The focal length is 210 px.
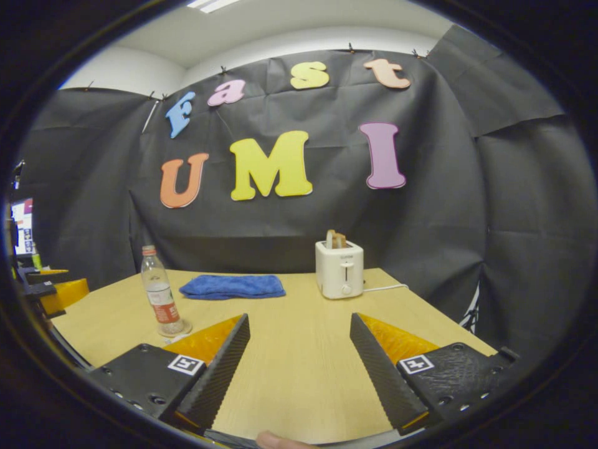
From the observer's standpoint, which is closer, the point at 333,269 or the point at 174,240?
the point at 333,269

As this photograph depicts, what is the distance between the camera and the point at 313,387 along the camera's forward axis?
0.21 metres

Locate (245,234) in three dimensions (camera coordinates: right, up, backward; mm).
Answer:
(-221, -44, -825)

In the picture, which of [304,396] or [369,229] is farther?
[369,229]

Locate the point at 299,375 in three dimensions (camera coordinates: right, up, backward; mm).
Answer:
(3, -266, -240)

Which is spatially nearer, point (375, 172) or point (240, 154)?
point (375, 172)

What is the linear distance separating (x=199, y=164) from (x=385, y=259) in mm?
967

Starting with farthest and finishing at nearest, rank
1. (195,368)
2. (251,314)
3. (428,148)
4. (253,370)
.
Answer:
(428,148) > (251,314) > (253,370) > (195,368)

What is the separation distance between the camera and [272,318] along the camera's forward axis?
44.7 centimetres

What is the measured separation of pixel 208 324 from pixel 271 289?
256mm

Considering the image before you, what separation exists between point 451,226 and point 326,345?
2.231ft

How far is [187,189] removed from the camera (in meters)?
0.87

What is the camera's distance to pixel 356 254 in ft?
1.78

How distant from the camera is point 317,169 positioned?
2.509ft

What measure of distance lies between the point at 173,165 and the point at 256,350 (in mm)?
1018

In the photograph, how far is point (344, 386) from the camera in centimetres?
20.2

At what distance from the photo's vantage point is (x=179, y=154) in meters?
0.89

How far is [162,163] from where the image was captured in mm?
892

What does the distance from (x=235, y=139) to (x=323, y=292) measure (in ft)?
2.63

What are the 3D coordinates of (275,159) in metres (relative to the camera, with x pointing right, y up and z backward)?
(-0.095, 0.304, -0.799)

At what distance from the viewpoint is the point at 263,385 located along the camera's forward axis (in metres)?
0.21

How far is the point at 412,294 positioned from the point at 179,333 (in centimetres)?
64.2

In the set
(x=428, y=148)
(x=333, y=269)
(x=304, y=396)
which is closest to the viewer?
(x=304, y=396)
